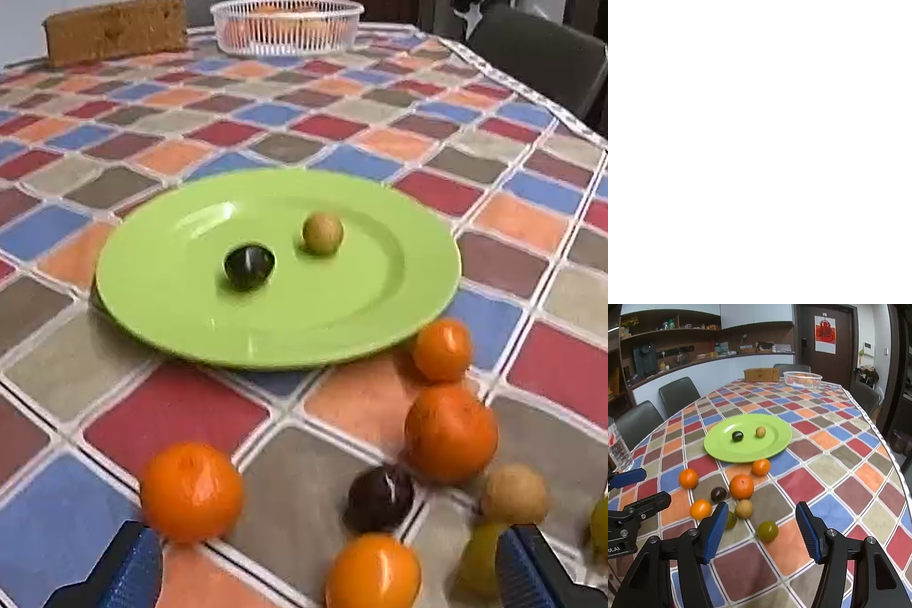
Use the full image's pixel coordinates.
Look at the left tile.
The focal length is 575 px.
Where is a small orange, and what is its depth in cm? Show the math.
Position in the image: (442, 350)
Endpoints: (412, 366), (471, 341)
Span in pixels = √((471 − 412)² + (366 − 341)²) = 64 px
Real span ≈ 3.2 cm
Distance = focal length × real span / span in pixels = 575 × 3.2 / 64 = 28.8 cm
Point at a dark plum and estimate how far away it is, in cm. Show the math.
Position in the image: (380, 499)
Endpoints: (345, 499), (414, 499)
Span in pixels = 414 − 345 = 69 px
Real span ≈ 2.7 cm
Distance = focal length × real span / span in pixels = 575 × 2.7 / 69 = 22.5 cm
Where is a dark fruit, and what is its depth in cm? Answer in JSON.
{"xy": [250, 266], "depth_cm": 31.8}
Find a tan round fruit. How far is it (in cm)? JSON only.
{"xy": [514, 494], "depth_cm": 21.2}
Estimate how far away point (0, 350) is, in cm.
29.4
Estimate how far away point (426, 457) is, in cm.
22.8
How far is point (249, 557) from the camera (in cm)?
21.4
